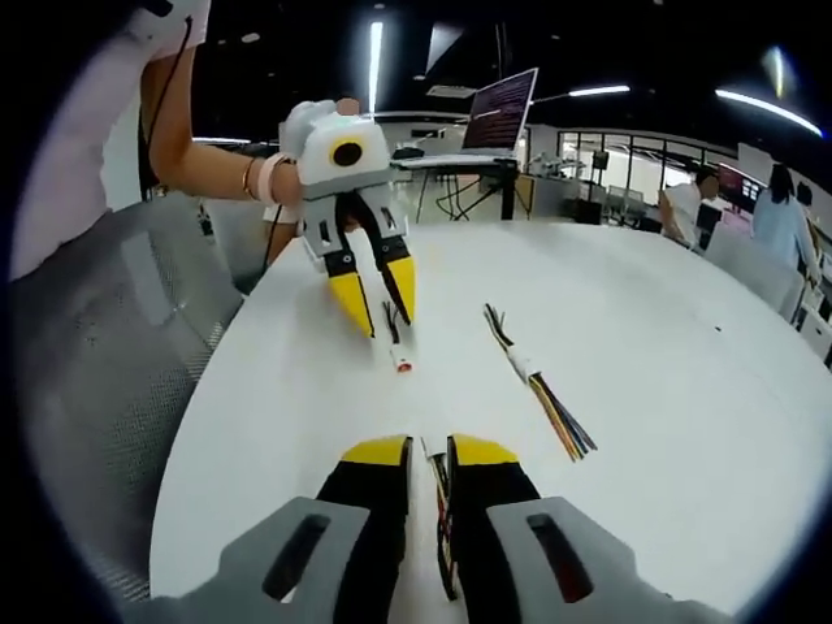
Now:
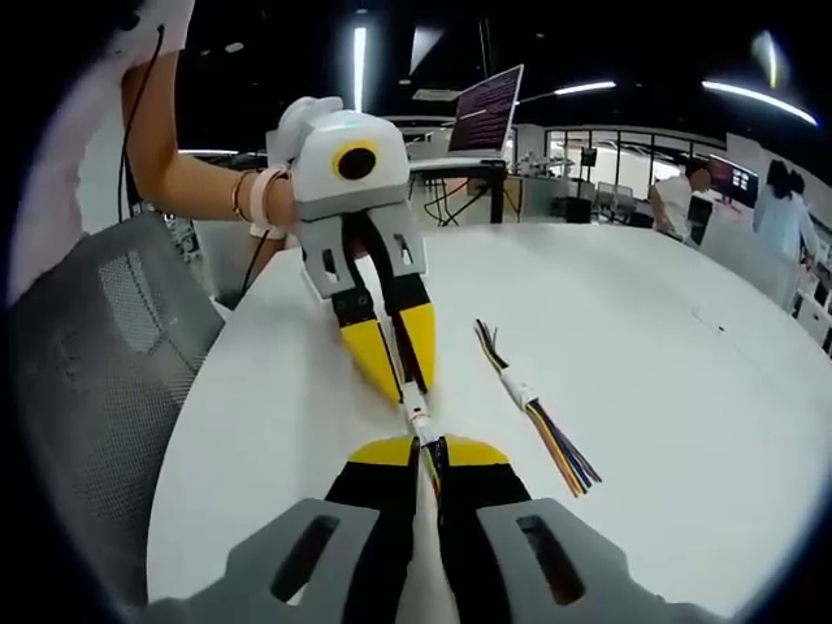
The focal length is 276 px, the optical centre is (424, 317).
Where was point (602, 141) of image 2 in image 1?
[615, 144]
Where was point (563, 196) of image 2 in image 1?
[574, 198]
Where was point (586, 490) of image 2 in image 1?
[583, 456]
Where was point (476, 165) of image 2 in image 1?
[488, 163]
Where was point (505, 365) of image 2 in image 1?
[510, 344]
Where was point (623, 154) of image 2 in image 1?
[635, 158]
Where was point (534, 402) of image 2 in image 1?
[537, 375]
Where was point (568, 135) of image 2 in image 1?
[581, 137]
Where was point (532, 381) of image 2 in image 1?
[535, 359]
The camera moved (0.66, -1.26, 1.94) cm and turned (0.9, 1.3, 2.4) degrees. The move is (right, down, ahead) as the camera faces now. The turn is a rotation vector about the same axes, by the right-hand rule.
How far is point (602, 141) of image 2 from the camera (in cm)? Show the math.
Match in image 1: (615, 144)
Lens distortion: too large to triangulate
Estimated depth ≈ 380.9 cm
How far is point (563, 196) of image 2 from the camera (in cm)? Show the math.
Match in image 1: (574, 198)
Lens distortion: too large to triangulate
Estimated depth ≈ 395.1 cm
